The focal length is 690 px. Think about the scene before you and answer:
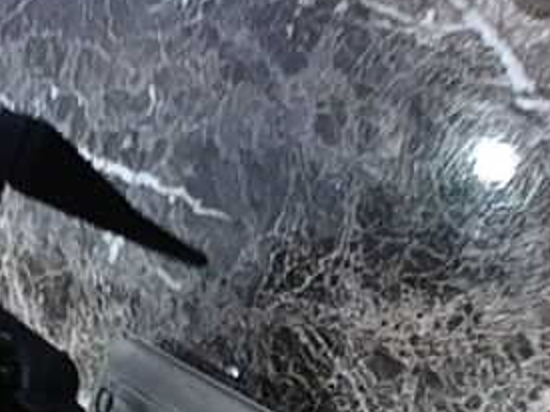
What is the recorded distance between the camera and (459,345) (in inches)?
7.53

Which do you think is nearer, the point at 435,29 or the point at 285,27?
the point at 435,29

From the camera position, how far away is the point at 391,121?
0.227m

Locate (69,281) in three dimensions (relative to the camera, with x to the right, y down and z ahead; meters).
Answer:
(-0.100, 0.036, 0.322)

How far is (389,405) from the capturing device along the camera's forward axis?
0.200 meters

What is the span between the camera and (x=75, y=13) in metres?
0.390

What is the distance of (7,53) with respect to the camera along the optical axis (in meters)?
0.440

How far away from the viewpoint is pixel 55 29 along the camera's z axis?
15.80 inches

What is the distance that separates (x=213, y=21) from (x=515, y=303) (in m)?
0.186

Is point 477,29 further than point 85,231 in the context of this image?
No

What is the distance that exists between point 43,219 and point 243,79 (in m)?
0.146

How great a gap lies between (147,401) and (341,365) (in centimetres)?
7.1

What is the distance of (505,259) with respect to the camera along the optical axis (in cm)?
18.9

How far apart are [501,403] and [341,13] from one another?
151 millimetres

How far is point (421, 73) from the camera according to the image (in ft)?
0.734

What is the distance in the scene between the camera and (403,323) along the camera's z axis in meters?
0.205

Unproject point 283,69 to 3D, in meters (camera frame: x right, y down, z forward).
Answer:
(0.004, -0.053, 0.265)

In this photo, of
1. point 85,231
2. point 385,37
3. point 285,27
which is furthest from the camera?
point 85,231

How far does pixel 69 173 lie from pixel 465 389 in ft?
0.416

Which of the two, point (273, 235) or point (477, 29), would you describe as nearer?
point (477, 29)

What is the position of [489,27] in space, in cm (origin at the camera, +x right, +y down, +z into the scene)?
(7.0, -5.8, 21.1)

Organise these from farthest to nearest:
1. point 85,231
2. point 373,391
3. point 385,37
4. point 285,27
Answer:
1. point 85,231
2. point 285,27
3. point 385,37
4. point 373,391

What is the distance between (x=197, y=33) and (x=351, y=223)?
0.428 ft
